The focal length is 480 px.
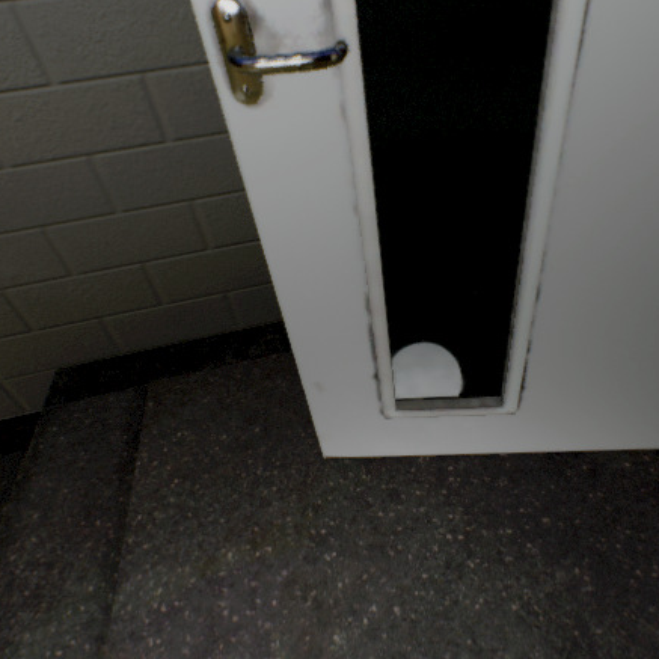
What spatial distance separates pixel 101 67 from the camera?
1.22 meters

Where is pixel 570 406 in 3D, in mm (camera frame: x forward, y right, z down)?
(1071, 571, 182)

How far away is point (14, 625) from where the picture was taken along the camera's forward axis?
1143 millimetres

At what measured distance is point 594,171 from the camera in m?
0.70

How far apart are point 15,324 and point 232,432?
784mm

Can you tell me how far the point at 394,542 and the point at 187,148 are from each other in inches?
44.9

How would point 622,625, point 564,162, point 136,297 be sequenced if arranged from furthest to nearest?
1. point 136,297
2. point 622,625
3. point 564,162

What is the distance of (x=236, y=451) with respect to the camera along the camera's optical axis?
1385mm

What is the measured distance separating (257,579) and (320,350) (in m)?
0.54

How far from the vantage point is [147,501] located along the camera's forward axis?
51.9 inches

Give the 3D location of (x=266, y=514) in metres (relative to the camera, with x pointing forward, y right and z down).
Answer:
(1.22, -0.15, 0.46)

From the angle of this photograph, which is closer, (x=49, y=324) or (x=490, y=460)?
(x=490, y=460)

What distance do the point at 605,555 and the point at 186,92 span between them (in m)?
1.48

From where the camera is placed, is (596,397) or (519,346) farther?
(596,397)

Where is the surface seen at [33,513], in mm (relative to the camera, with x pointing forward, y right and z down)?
(1352, -752, 479)

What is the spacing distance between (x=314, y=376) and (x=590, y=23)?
0.80 m

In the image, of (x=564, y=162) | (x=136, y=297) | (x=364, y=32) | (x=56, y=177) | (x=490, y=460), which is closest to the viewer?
(x=364, y=32)

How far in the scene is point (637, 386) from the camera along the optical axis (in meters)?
1.01

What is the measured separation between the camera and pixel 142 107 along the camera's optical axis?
1.28 metres

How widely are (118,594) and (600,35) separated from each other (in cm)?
139

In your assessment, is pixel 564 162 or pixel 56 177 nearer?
pixel 564 162

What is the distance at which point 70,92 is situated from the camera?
4.08ft

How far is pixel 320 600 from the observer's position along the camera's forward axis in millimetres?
1050
